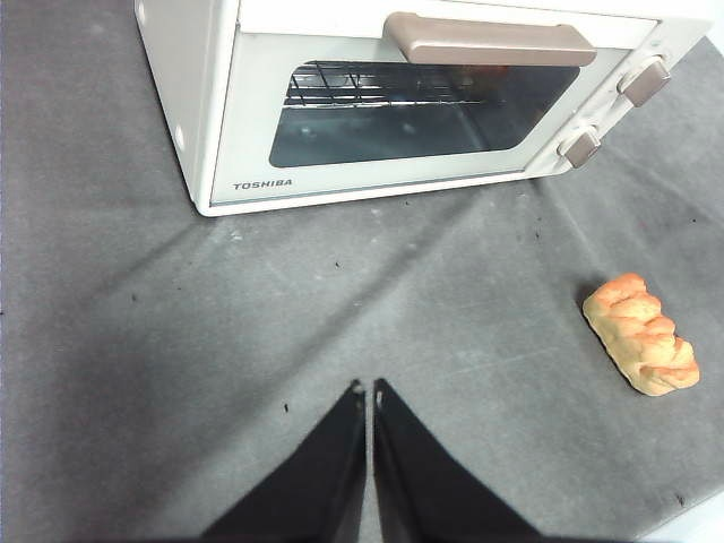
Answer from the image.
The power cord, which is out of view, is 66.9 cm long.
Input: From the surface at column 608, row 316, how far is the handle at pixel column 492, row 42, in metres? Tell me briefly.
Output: Close to 0.274 metres.
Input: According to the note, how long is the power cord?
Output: 66.9 cm
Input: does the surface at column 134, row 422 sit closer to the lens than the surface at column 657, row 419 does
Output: Yep.
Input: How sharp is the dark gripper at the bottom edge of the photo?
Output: The gripper at the bottom edge looks blurry and out of focus.
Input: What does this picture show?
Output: A white toaster oven and a piece of braided bread sit on a dark grey surface, with a dark gripper reaching in from the bottom edge.
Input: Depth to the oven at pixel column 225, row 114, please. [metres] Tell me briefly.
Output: Approximately 0.273 metres.
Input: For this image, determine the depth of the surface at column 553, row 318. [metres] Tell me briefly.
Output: Close to 0.453 metres.
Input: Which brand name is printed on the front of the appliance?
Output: Toshiba
